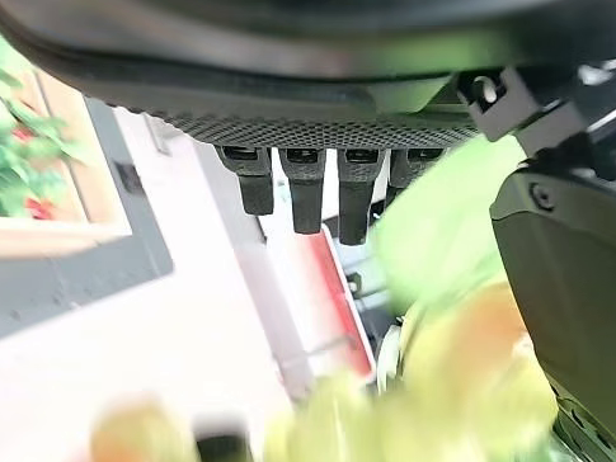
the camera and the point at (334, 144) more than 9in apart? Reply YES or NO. NO.
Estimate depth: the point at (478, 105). 2.4in.
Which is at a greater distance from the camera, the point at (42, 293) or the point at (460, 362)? The point at (42, 293).
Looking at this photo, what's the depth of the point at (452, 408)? 4.2in.
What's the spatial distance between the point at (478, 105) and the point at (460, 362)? 3.4in.
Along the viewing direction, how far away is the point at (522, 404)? 4.2in.
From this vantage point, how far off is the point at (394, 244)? 6.5in.
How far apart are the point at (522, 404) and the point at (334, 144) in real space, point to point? 3.6in.
